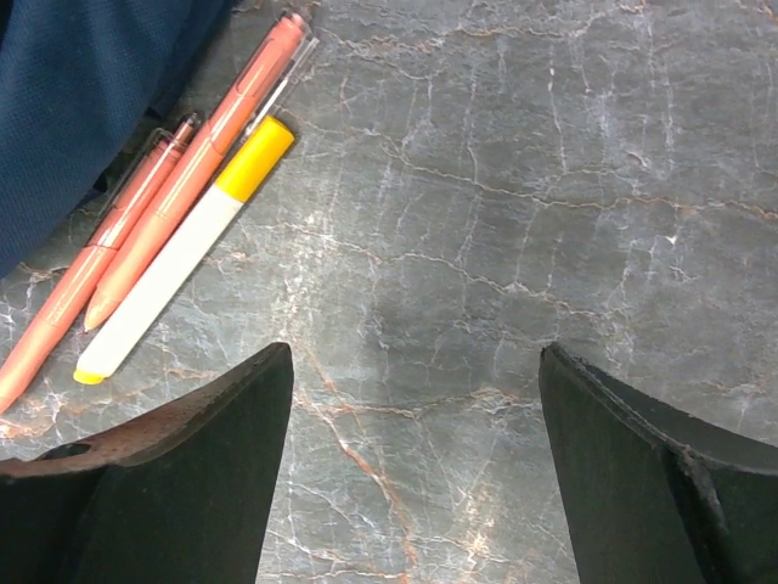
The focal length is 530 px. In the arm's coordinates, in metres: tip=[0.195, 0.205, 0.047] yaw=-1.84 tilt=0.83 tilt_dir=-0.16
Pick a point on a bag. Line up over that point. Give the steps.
Bag: pixel (39, 73)
Spot straight below the gripper: (430, 333)
Offset right in the picture ≈ -0.100 m
Offset up in the picture ≈ 0.076 m
Picture right, in the arm's axes = (cos(yaw), sin(yaw)) = (cos(-1.84), sin(-1.84)) = (-0.266, -0.964)
Picture up, in the arm's axes = (-sin(yaw), cos(yaw)) = (0.964, -0.266)
Move = offset right × picture right + offset up × picture up = -0.100 × (-0.266, -0.964) + 0.076 × (0.964, -0.266) = (0.100, 0.076) m
Goal = tip + move = (0.195, 0.205) + (0.100, 0.076) = (0.295, 0.281) m
Distance to move = √(0.100² + 0.076²) = 0.126 m
Lined up to begin with (within 0.02 m)? 0.126 ≥ 0.02, so no
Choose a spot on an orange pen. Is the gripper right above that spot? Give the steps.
Orange pen: pixel (142, 181)
Spot straight below the gripper: (430, 333)
Offset right in the picture ≈ -0.105 m
Offset up in the picture ≈ 0.055 m
Picture right, in the arm's axes = (cos(yaw), sin(yaw)) = (cos(-1.84), sin(-1.84)) = (-0.266, -0.964)
Picture up, in the arm's axes = (-sin(yaw), cos(yaw)) = (0.964, -0.266)
Move = offset right × picture right + offset up × picture up = -0.105 × (-0.266, -0.964) + 0.055 × (0.964, -0.266) = (0.081, 0.087) m
Goal = tip + move = (0.195, 0.205) + (0.081, 0.087) = (0.276, 0.292) m
Distance to move = √(0.081² + 0.087²) = 0.119 m
Lined up (within 0.02 m)? 0.119 ≥ 0.02, so no
